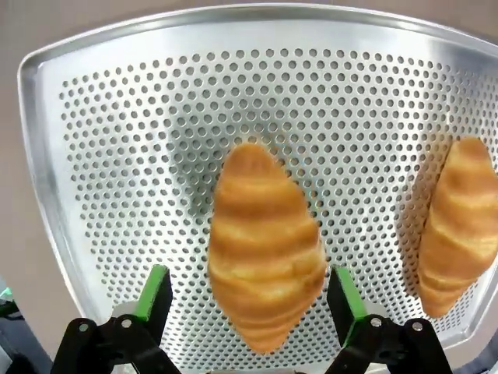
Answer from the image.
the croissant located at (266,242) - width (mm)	63
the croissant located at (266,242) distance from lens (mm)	136
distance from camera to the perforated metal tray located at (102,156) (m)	0.160
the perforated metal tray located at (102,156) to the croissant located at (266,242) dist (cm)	11.4
